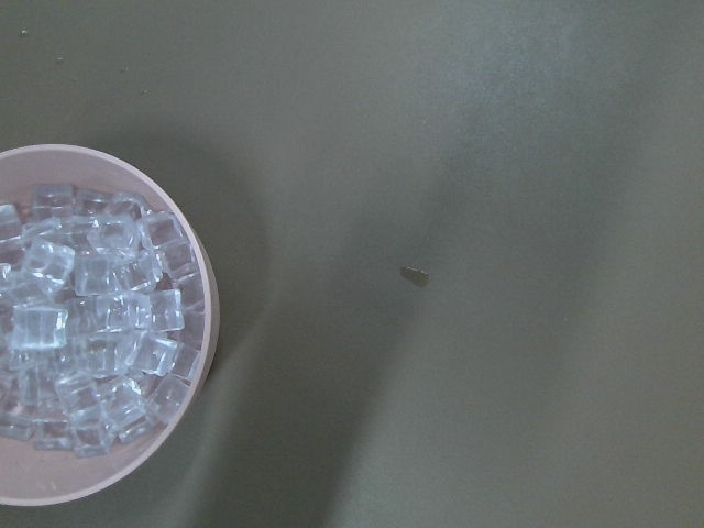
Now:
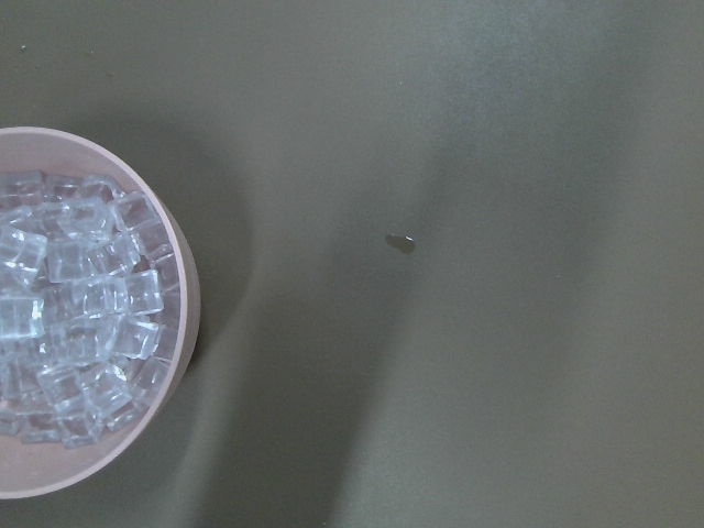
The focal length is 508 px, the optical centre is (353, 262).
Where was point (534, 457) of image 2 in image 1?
[531, 494]
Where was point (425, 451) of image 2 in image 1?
[426, 481]
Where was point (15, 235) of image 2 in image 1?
[45, 247]
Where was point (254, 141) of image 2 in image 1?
[279, 167]
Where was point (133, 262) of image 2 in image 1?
[156, 279]
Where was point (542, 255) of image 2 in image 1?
[551, 297]
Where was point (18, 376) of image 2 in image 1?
[36, 384]
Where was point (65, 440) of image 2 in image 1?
[76, 449]
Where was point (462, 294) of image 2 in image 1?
[471, 330]
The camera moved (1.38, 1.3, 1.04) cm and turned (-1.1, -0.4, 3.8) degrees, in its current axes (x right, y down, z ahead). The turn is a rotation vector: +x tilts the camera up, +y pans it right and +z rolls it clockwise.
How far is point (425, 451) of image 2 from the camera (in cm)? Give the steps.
In image 1: (426, 481)
Lens distortion: small
With the camera's turn undone = (426, 481) rotated by (1.1, 0.4, -3.8) degrees = (443, 464)
Parallax in x = 443 − 425 = 18 px
Pixels from centre = 443 − 353 = 90 px
Depth = (focal length × move right − pixels from centre × move ahead) / parallax = (508 × 1.38 − 90 × 1.04) / 18 = (701.04 − 93.6) / 18 = 607.44 / 18 = 33.7 cm
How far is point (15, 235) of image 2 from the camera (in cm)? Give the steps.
In image 1: (45, 247)
Lens distortion: small
With the camera's turn undone = (45, 247) rotated by (1.1, 0.4, -3.8) degrees = (49, 258)
Parallax in x = 49 − 15 = 34 px
Pixels from centre = 49 − 353 = -304 px
Depth = (focal length × move right − pixels from centre × move ahead) / parallax = (508 × 1.38 − (-304) × 1.04) / 34 = (701.04 − (-316.16)) / 34 = 1017.2 / 34 = 29.9 cm
